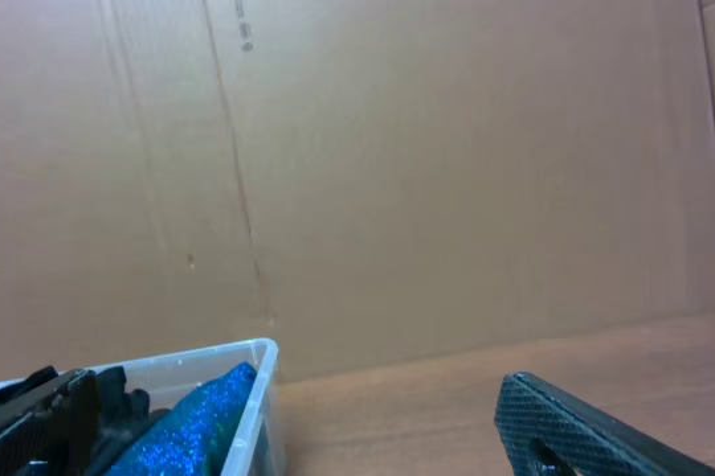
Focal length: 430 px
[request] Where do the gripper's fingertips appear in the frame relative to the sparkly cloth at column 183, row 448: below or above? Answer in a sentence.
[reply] In the frame, the gripper's fingertips are above the sparkly cloth at column 183, row 448.
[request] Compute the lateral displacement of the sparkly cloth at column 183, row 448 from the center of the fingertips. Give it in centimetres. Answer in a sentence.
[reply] With respect to the gripper tips, the lateral displacement of the sparkly cloth at column 183, row 448 is 9.1 cm to the left.
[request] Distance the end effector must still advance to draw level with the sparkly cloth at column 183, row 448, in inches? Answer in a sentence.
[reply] The forward distance from the fingertips along the gripper's axis to the sparkly cloth at column 183, row 448 is 6.4 in.
